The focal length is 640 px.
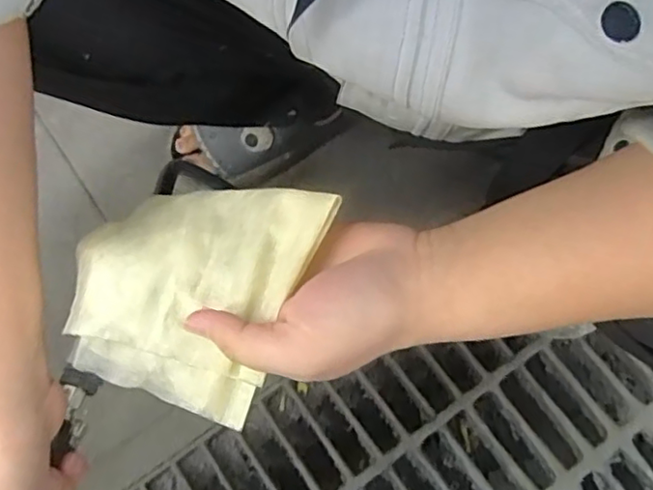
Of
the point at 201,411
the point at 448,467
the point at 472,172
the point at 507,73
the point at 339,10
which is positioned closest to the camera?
the point at 339,10

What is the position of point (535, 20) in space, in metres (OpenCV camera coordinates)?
(0.079, -0.085, 0.242)

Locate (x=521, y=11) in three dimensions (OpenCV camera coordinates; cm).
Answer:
(7.3, -8.8, 24.0)

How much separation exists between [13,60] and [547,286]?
0.295m

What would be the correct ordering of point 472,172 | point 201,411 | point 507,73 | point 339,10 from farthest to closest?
point 472,172, point 201,411, point 507,73, point 339,10

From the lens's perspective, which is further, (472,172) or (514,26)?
(472,172)

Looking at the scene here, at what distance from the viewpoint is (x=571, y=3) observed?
227 millimetres

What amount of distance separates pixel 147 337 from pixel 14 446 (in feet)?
0.301

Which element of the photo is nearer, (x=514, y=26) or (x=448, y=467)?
(x=514, y=26)

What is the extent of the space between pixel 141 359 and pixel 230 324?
6.2 cm

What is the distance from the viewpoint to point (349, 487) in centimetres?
67.1

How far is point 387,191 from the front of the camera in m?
0.766

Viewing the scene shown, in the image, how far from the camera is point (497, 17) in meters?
0.245

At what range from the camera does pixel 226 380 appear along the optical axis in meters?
0.320

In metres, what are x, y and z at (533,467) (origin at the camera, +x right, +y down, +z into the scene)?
(0.227, 0.243, 0.702)

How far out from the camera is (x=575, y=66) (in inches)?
9.86

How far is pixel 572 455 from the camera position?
2.233 feet

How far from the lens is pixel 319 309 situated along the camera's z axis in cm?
29.3

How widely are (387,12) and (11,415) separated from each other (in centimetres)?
27.6

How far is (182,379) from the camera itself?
1.060 ft

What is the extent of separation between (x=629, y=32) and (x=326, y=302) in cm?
16.3

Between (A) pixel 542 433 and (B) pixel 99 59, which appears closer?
(B) pixel 99 59

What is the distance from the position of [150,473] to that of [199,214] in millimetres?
419
